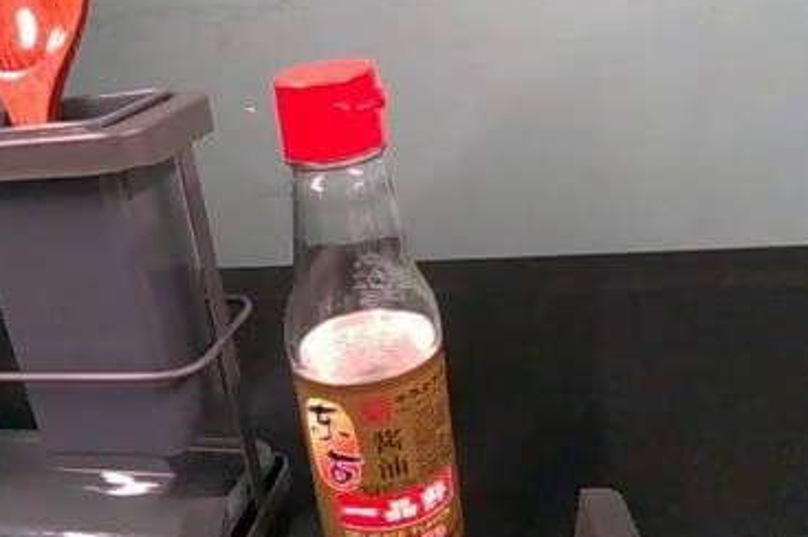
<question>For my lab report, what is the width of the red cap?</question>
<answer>About 1.2 inches</answer>
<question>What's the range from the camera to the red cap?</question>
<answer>About 9.1 inches</answer>
